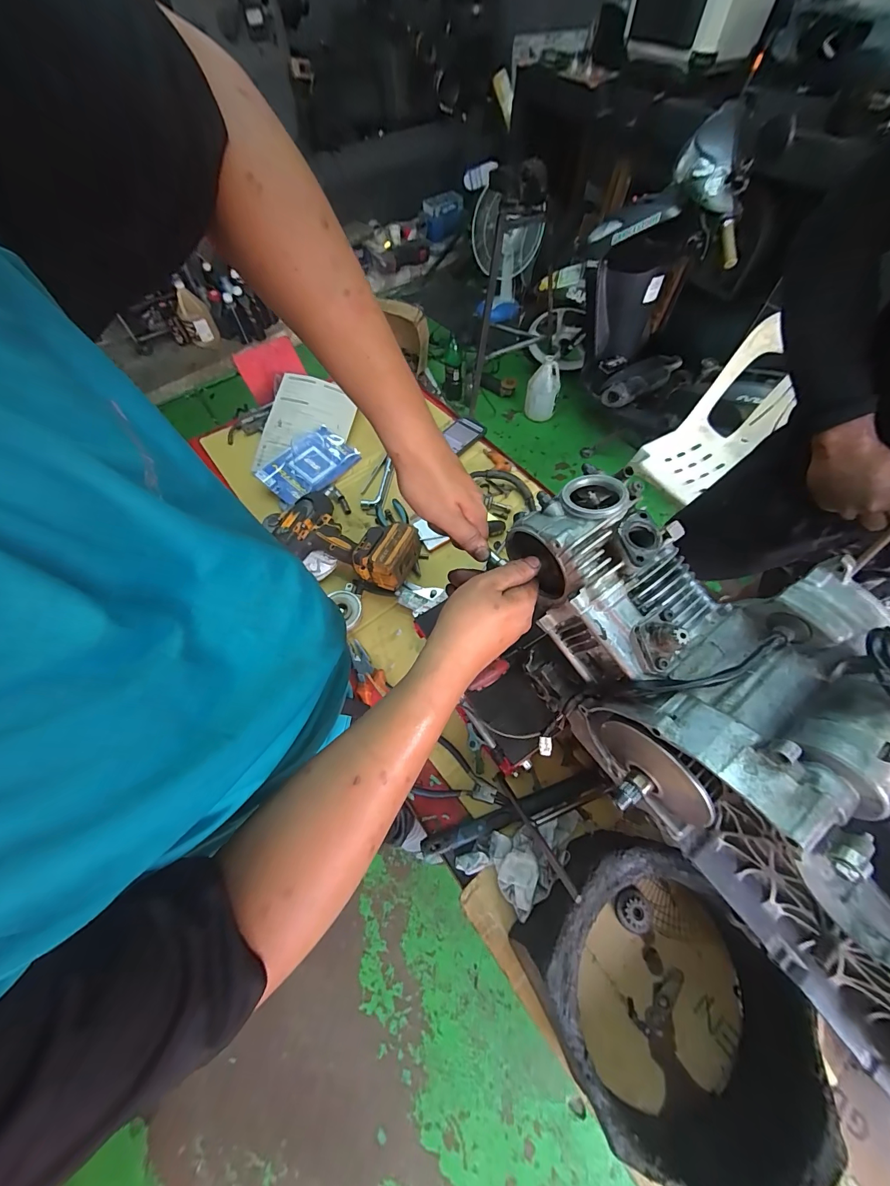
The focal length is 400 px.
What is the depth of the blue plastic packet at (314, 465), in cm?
89.9
